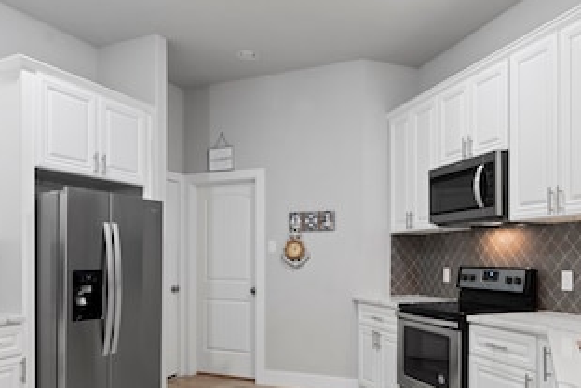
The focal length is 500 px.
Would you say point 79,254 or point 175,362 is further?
point 175,362

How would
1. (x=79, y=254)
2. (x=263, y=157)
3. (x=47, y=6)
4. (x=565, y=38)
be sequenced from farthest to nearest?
(x=263, y=157) > (x=47, y=6) > (x=79, y=254) > (x=565, y=38)

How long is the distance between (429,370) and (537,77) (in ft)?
6.08

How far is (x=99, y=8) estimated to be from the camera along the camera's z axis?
12.7 feet

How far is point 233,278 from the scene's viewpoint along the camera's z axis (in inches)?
202

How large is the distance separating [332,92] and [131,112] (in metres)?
1.73

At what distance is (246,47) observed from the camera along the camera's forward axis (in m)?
4.44

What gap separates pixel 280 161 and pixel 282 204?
0.40 meters

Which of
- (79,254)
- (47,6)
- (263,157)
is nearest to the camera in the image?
(79,254)

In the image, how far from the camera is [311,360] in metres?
4.43

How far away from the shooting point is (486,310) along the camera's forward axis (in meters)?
3.03

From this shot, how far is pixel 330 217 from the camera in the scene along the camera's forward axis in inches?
179

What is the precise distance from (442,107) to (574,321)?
1794 mm

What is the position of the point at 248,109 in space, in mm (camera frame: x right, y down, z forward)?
(-371, -780, 5134)

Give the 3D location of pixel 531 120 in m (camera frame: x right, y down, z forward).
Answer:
(1.38, -0.41, 2.83)

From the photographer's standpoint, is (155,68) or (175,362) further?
(175,362)

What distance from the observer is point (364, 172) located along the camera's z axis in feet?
14.6

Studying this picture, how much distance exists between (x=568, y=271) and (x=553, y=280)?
137 millimetres

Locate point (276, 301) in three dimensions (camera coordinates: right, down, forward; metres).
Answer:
(-0.12, 1.03, 4.71)

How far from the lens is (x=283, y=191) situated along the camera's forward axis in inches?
190

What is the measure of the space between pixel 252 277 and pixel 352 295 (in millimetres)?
1173

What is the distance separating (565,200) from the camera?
258 cm

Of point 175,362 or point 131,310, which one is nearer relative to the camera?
point 131,310
